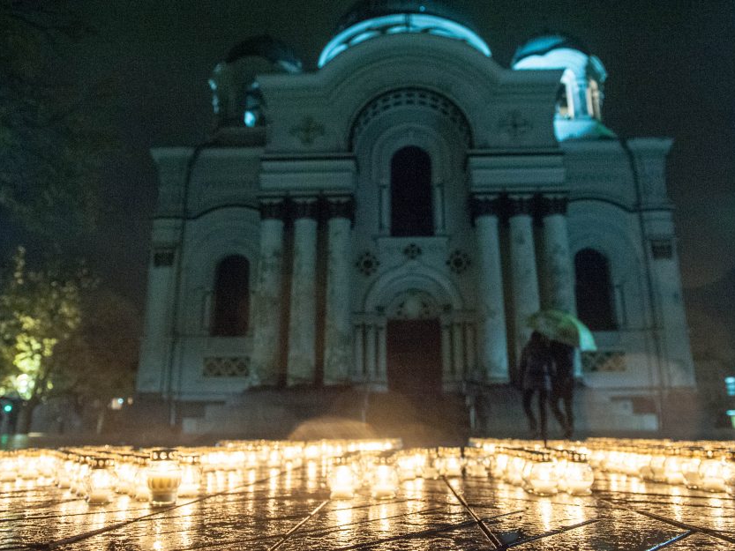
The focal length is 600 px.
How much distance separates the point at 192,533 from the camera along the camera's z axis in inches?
79.4

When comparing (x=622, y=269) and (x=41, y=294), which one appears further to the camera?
(x=41, y=294)

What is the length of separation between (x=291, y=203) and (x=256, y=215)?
2377 millimetres

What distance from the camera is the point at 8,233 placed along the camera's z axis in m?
12.6

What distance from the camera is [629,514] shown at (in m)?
2.32

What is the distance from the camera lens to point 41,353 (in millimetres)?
21274

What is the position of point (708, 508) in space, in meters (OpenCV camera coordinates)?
(1.40, 0.96, 2.44)

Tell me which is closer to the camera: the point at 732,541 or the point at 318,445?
the point at 732,541

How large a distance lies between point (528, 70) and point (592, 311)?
710 centimetres

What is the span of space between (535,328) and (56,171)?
7.98 m

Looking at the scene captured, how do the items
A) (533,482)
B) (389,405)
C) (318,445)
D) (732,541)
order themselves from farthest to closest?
(389,405)
(318,445)
(533,482)
(732,541)

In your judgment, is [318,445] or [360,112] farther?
[360,112]

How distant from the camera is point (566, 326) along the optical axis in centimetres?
721

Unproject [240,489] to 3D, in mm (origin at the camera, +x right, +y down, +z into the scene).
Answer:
(-715, 1208, 3409)

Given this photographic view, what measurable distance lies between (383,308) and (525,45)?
12.6 meters

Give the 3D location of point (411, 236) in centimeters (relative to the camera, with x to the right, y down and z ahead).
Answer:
(124, -109, 1683)

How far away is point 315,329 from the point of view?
15169 millimetres

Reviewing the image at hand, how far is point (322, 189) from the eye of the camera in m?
15.9

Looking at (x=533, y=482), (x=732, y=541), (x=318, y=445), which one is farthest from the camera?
(x=318, y=445)

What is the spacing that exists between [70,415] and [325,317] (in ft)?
81.8

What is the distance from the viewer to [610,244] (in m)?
17.5

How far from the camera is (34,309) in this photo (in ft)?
68.6

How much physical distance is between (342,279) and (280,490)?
1202cm
